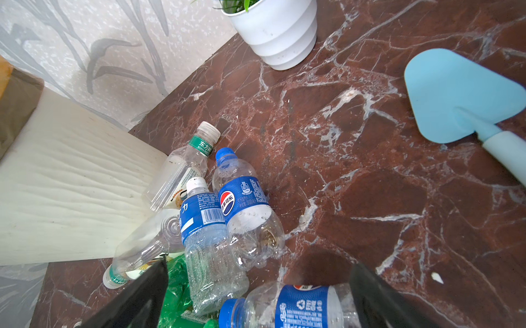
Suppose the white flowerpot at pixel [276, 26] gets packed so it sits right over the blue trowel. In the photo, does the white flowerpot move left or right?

Right.

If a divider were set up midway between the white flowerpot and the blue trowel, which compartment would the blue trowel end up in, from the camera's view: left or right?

Right.

